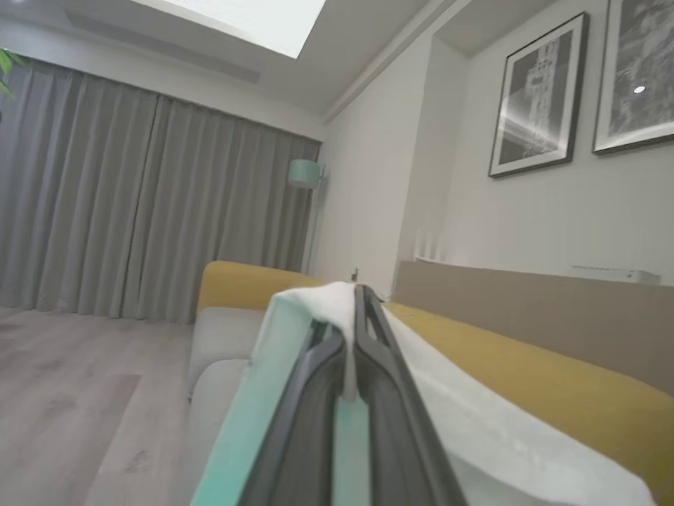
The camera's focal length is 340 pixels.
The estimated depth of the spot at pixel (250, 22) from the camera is 8 ft.
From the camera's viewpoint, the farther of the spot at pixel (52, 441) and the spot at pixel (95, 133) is the spot at pixel (95, 133).
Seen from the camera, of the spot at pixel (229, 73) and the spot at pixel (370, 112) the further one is the spot at pixel (229, 73).
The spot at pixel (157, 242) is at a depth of 10 ft.
